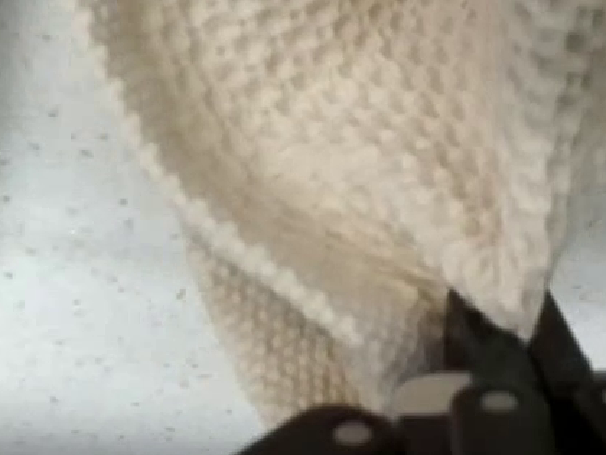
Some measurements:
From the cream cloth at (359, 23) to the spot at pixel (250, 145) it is 3 cm.
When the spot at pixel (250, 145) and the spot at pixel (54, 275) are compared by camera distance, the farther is the spot at pixel (54, 275).
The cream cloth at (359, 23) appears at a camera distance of 17 cm.
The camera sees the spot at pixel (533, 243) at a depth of 15 cm.
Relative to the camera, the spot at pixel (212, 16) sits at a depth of 17 cm.
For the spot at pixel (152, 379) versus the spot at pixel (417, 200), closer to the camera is the spot at pixel (417, 200).
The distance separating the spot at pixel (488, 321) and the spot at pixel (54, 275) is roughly 15 cm.
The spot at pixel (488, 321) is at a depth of 15 cm.
